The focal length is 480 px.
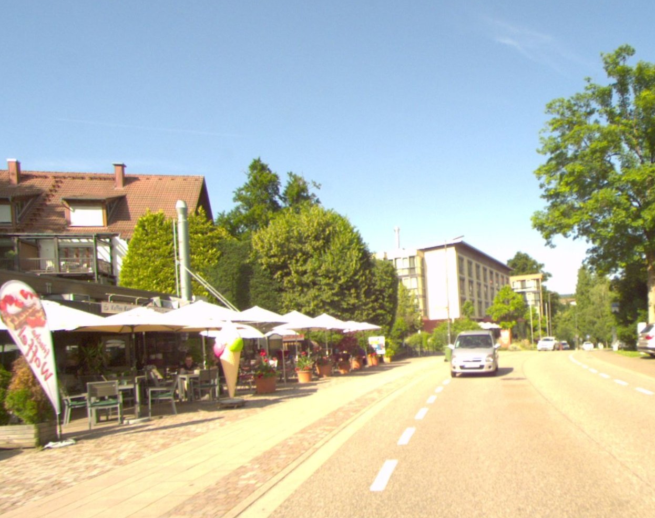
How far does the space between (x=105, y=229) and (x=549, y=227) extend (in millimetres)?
30788

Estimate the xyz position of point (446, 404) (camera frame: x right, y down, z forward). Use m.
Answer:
(2.68, 3.28, 10.37)

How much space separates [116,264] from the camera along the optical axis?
38793mm

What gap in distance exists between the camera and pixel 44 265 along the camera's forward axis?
1525 inches

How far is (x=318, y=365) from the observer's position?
20.1m

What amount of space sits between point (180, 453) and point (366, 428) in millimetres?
2958

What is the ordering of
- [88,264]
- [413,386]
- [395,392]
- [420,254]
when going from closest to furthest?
[395,392] → [413,386] → [88,264] → [420,254]

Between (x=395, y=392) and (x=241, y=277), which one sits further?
(x=241, y=277)

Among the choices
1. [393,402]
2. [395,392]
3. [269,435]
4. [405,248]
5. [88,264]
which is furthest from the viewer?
[405,248]

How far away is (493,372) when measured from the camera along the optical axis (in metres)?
15.8

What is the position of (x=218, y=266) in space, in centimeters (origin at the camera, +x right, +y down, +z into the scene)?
(-597, 65, 3149)

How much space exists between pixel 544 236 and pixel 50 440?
28067 millimetres

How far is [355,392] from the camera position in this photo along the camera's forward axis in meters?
14.1

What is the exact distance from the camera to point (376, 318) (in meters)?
31.9

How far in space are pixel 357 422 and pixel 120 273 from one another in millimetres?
32787

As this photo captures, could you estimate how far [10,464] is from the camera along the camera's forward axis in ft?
27.3

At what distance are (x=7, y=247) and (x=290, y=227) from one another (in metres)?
19.2

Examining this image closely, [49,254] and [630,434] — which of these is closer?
[630,434]

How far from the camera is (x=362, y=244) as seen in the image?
110 feet

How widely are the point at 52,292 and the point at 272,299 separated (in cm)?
1226

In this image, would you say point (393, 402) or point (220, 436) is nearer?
point (220, 436)

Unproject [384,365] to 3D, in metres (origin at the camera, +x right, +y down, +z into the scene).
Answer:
(3.30, 5.99, 27.06)

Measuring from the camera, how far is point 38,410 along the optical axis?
8.88 m
